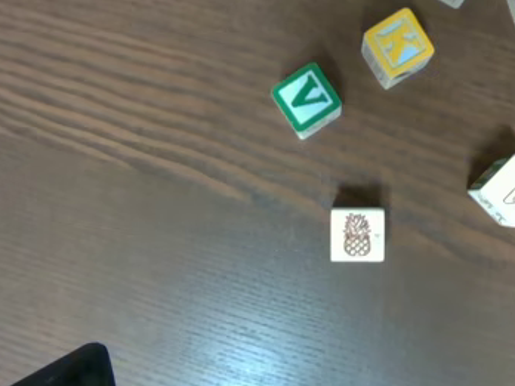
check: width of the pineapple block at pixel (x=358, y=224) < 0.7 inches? nope
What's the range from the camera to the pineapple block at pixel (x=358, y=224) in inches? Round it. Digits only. 11
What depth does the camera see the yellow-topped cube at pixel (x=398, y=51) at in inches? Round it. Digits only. 11
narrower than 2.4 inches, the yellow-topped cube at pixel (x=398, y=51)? yep
